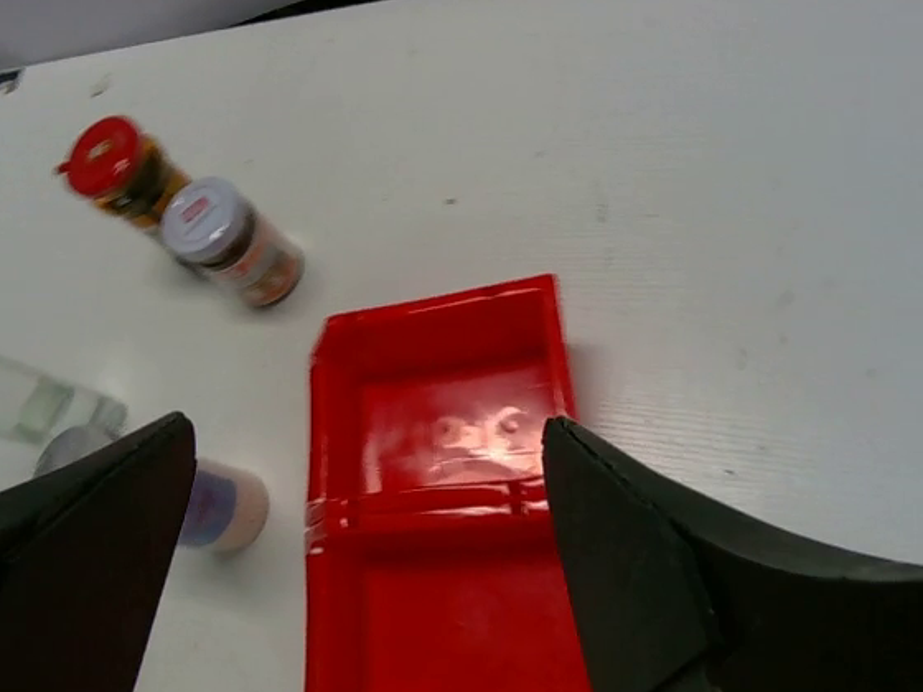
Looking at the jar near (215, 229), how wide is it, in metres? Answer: I'd estimate 0.059m.
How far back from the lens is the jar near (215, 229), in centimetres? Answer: I'd estimate 43.8cm.
